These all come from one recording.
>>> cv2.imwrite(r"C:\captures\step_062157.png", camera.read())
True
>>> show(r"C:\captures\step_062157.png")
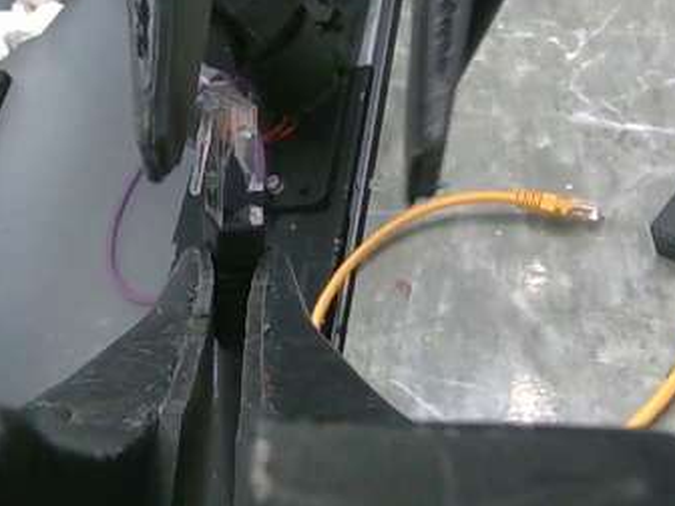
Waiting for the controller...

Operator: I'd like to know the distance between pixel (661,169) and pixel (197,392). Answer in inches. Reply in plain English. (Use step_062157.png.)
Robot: The distance of pixel (661,169) from pixel (197,392) is about 15.0 inches.
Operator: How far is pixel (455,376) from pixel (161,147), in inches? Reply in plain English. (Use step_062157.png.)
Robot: The real-world distance between pixel (455,376) and pixel (161,147) is approximately 12.0 inches.
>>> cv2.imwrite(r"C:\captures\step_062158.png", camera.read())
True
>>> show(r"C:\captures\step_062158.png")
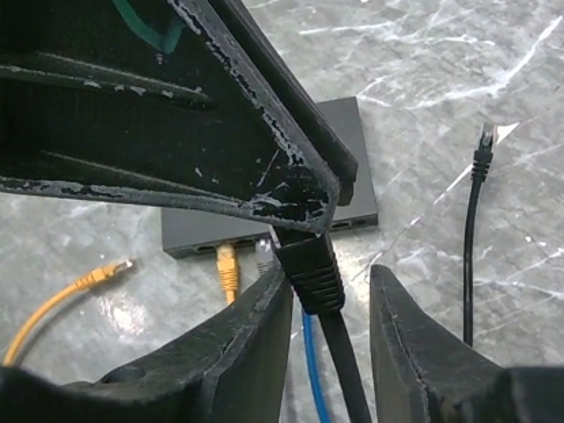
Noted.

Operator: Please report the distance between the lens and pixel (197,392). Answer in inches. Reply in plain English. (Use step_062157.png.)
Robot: Along the camera's viewing axis, pixel (197,392) is 3.3 inches out.
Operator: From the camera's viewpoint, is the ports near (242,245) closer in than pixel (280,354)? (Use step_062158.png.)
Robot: no
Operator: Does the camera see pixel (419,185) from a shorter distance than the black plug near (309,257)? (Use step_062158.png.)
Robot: no
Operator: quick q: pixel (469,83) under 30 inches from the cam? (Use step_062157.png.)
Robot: yes
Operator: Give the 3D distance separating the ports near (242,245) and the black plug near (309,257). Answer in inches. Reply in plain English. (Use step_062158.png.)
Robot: The straight-line distance between the ports near (242,245) and the black plug near (309,257) is 10.9 inches.
